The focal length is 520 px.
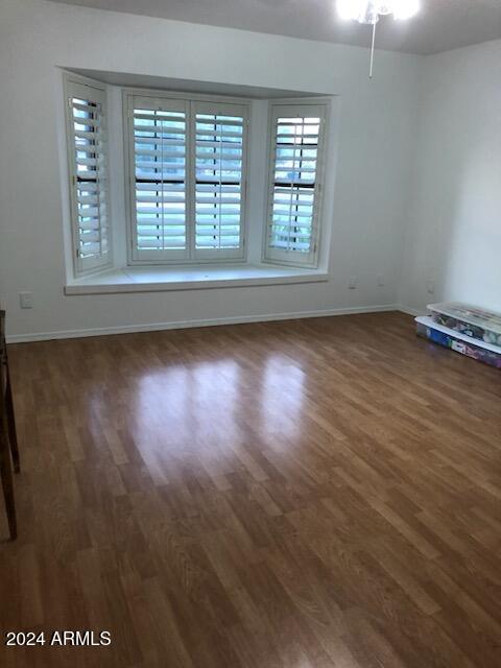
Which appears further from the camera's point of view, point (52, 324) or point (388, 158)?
point (388, 158)

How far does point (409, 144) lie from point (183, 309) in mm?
2874

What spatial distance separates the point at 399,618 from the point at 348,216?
4118 millimetres

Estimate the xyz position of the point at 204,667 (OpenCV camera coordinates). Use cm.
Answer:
(-14, 99, 155)

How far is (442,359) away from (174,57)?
128 inches

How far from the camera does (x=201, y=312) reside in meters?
4.86

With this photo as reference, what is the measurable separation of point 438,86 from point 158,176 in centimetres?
282

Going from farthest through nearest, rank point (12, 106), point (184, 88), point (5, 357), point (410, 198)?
point (410, 198), point (184, 88), point (12, 106), point (5, 357)

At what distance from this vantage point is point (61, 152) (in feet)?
13.4

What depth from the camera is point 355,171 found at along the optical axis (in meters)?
5.14

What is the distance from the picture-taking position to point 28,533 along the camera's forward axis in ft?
6.78

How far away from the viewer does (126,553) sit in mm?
1985

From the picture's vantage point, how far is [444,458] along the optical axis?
276 cm

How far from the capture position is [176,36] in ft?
13.6

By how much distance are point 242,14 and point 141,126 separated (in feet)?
4.42

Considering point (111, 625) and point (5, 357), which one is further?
point (5, 357)

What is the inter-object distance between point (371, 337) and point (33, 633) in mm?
3759

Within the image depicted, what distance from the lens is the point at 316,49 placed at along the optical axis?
15.2ft

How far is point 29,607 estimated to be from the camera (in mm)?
1726

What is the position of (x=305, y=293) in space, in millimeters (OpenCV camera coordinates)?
(553, -406, 5273)

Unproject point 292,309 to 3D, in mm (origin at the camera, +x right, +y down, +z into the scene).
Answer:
(427, -248, 5277)

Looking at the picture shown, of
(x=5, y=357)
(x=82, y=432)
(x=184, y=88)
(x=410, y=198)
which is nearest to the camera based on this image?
(x=5, y=357)
